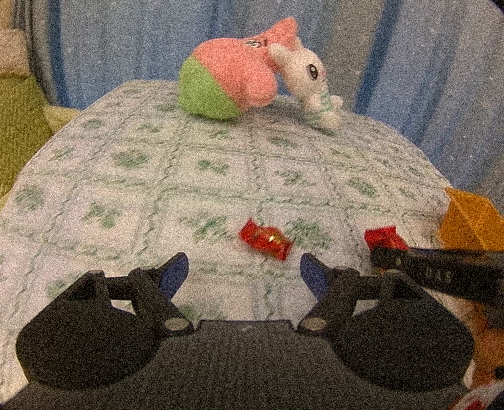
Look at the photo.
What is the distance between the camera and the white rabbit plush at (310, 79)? 343 mm
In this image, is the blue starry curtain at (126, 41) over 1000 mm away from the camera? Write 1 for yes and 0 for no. 0
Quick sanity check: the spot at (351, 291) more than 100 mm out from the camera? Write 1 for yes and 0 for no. 0
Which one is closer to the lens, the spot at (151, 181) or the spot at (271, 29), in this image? the spot at (151, 181)
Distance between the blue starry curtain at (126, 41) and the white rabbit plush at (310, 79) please 687 mm
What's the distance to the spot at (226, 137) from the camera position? 325 mm
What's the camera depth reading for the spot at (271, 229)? 196 mm
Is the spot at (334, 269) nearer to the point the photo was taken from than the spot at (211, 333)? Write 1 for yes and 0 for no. 0
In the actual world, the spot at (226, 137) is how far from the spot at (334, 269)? 263 mm
